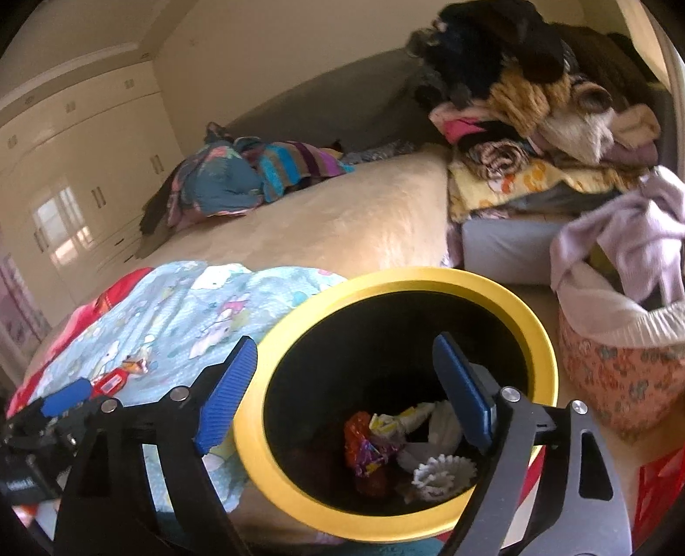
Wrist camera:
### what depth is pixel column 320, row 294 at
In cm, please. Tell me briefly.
That's 30.9 cm.

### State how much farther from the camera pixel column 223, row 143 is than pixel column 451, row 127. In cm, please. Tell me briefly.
34.7 cm behind.

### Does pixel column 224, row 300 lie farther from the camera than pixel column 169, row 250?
No

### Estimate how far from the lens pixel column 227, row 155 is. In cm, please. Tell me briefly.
I'd estimate 103.2 cm.

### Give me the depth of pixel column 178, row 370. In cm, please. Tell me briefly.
Close to 29.1 cm.

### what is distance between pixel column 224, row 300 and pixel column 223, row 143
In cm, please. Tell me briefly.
107.2 cm

